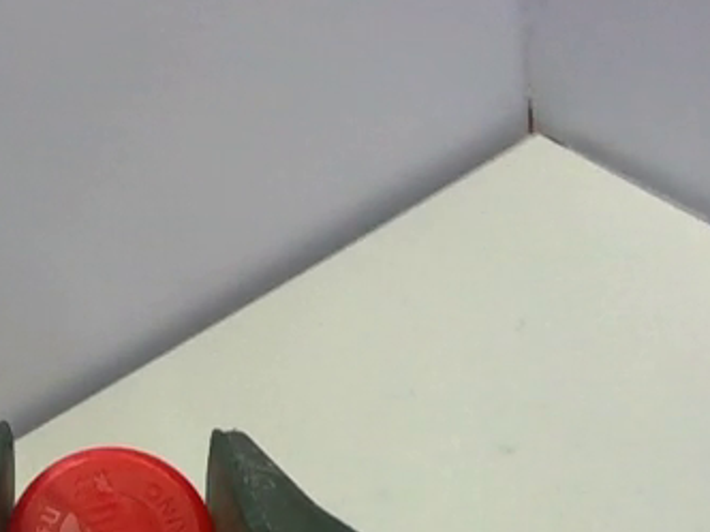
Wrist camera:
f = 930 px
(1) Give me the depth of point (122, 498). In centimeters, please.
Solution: Depth: 12.8 centimeters.
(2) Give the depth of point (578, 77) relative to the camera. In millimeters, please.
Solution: It's 960 millimeters away.
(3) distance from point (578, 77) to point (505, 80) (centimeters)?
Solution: Estimated: 7.2 centimeters.
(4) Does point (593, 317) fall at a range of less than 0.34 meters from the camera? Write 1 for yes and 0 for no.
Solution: 0
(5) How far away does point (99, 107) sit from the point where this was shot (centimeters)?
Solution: Roughly 73.7 centimeters.
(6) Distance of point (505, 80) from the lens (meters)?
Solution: Roughly 1.001 meters.
